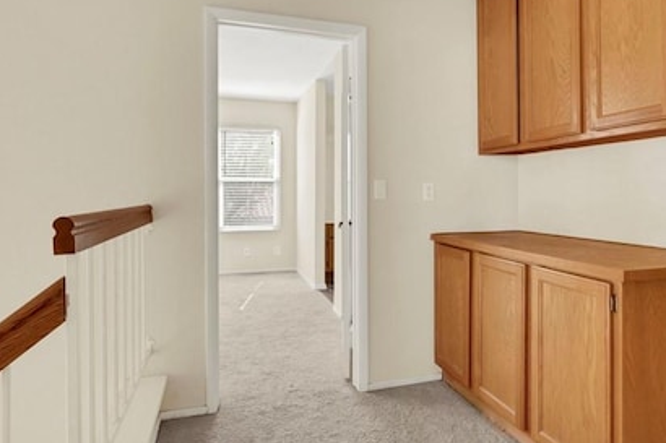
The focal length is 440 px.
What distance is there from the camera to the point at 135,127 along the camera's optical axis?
2292 mm

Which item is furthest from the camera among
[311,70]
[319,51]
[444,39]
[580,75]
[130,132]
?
[311,70]

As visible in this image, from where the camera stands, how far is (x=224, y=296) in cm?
519

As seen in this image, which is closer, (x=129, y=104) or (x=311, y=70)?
(x=129, y=104)

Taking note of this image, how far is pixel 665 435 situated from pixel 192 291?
7.05ft

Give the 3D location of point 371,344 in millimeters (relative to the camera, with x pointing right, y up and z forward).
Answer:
(240, -739, 2706)

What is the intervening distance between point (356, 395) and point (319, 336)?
1099 mm

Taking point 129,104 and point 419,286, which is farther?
point 419,286

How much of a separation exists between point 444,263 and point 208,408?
5.07 ft

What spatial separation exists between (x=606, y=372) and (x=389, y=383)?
145 cm

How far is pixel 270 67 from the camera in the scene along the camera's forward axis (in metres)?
4.67

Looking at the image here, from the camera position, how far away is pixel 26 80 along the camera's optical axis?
2.16 metres

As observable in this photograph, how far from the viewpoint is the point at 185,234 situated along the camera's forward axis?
2399 millimetres

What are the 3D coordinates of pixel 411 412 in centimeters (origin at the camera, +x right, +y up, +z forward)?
(43, -103, 242)

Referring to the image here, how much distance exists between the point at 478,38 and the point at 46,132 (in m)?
2.51

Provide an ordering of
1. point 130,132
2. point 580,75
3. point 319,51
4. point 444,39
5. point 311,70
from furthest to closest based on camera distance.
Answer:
point 311,70 > point 319,51 > point 444,39 > point 130,132 > point 580,75

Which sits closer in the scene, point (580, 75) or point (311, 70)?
point (580, 75)

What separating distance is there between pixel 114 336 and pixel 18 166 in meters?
1.02

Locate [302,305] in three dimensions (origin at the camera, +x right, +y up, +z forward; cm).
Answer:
(-30, -87, 472)

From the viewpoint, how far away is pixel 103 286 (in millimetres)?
1630

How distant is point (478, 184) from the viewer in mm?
2805

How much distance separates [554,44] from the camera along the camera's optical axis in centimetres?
209

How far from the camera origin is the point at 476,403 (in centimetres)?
240
